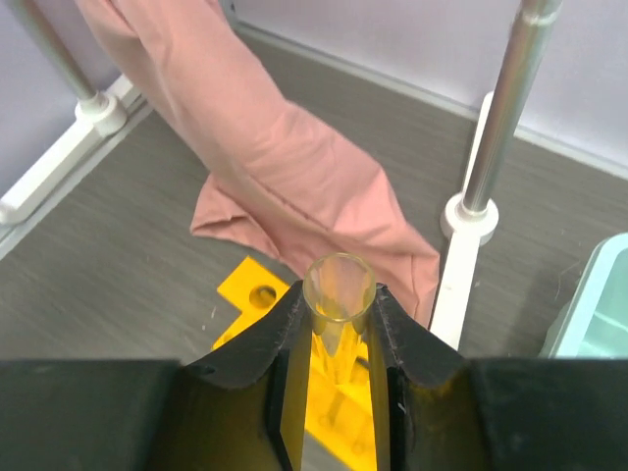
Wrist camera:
distance camera the yellow rack seen at 252,295
Use a full sentence.
The yellow rack seen at 252,295 appears at a camera distance of 35 cm.
From where this photo was taken, how far away is the surface at 472,283? Use a full sentence.
The surface at 472,283 has a depth from the camera of 43 cm.
Is the surface at 454,391 less than 5 cm away from where the picture was taken? Write 1 for yes and 0 for no.
1
Does the surface at 447,232 lie farther from the camera than the surface at 215,35? Write 1 for yes and 0 for no.
1
How far back from the lens is the surface at 463,250? Use a full sentence.
Relative to the camera, the surface at 463,250 sits at a depth of 42 cm.
Going by depth from the camera, is the surface at 47,91 the nearer one relative to the surface at 571,65? Write 1 for yes and 0 for no.
0
Report the point-to-point distance between the surface at 463,250 and the yellow rack seen at 252,295. Use a full sentence.
In the real scene, the surface at 463,250 and the yellow rack seen at 252,295 are separated by 22 cm, point to point.
